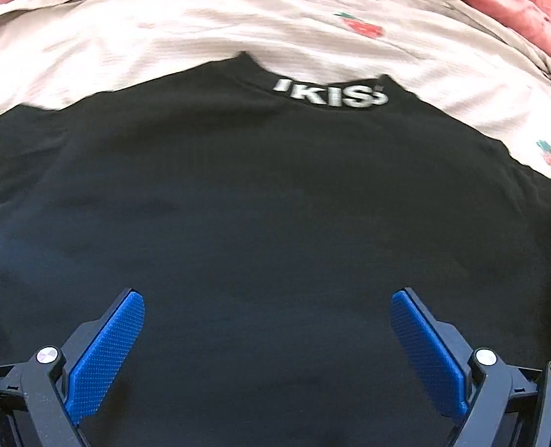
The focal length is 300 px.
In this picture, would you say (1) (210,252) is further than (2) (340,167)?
No

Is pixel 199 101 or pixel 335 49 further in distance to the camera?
pixel 335 49

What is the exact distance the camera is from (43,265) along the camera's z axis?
12.8cm

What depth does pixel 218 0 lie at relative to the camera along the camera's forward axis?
0.949 feet

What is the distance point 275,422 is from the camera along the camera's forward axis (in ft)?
0.38

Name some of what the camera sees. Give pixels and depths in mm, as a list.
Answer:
- cream bedsheet (177, 38): 238 mm

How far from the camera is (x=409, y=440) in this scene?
11.4 centimetres

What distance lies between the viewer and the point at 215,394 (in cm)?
11.7

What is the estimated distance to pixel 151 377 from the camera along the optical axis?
116 mm

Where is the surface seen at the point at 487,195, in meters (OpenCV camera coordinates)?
(0.164, -0.020, 0.194)

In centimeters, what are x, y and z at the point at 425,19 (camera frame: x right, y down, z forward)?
(21.8, -28.6, 32.3)

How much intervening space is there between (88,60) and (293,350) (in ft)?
1.00

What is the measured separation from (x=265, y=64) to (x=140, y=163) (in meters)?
0.14

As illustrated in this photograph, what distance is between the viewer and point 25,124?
0.16 meters

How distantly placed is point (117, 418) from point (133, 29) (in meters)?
0.34

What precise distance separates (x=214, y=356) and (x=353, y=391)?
0.221 ft

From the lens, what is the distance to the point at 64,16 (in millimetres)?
261

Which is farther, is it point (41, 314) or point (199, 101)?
point (199, 101)
